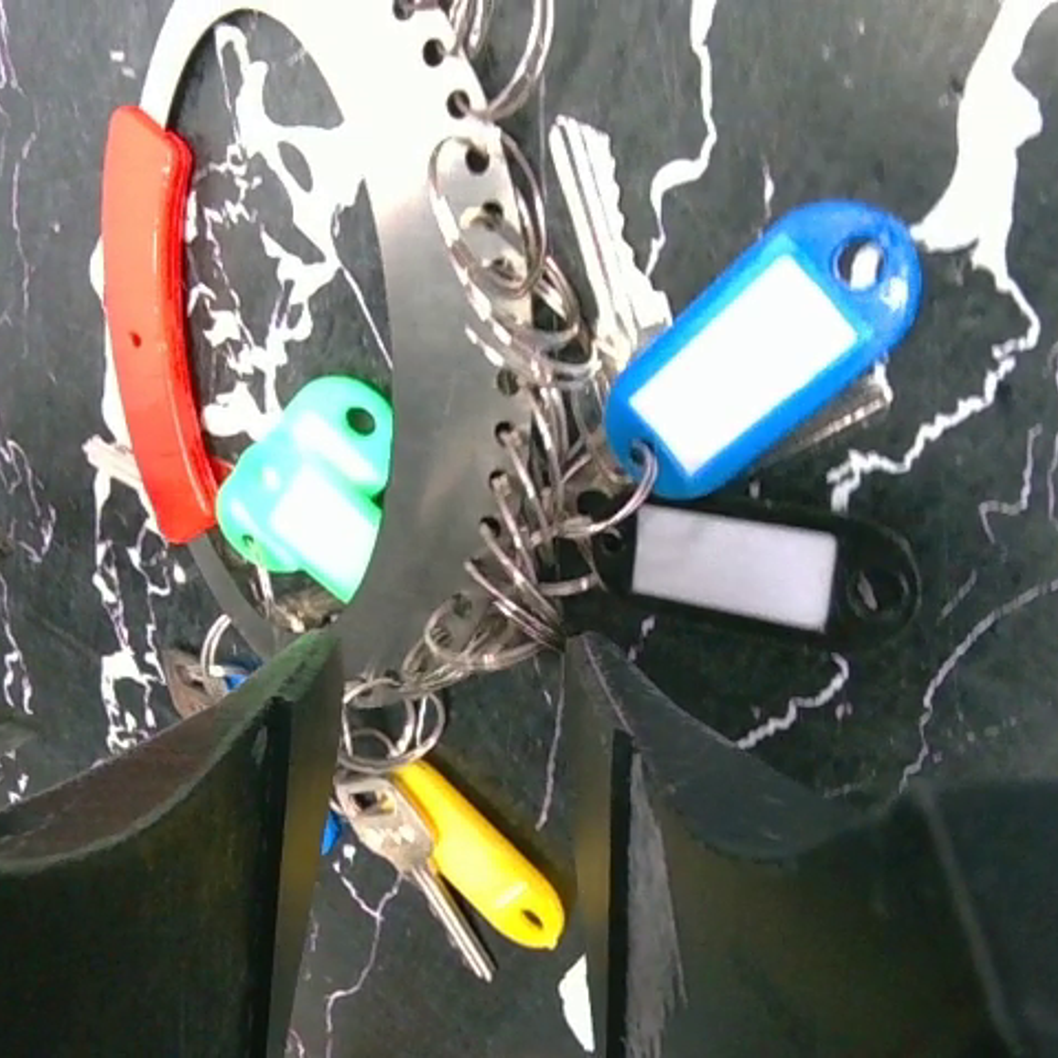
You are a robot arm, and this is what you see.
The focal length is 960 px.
Hauling the yellow-tagged key @ (x=479, y=860) over to the small blue tag @ (x=803, y=314), which side of the yellow-tagged key @ (x=479, y=860) is the trailing side, left or right?
(A) right
(B) left
=> B
If the arm on the image's left takes whichever of the two is further left, which does it take, the yellow-tagged key @ (x=479, y=860) or the small blue tag @ (x=803, y=314)?
(A) the small blue tag
(B) the yellow-tagged key
=> B
To bring the camera into contact with one of the yellow-tagged key @ (x=479, y=860) or the small blue tag @ (x=803, y=314), which needs more travel?
(A) the small blue tag
(B) the yellow-tagged key
=> B
Plotting raw top-origin pixel (x, y) centers on a standard y-up chart, which point sits nearer the chart's bottom, the yellow-tagged key @ (x=479, y=860) or the small blue tag @ (x=803, y=314)?
(A) the yellow-tagged key
(B) the small blue tag
=> B
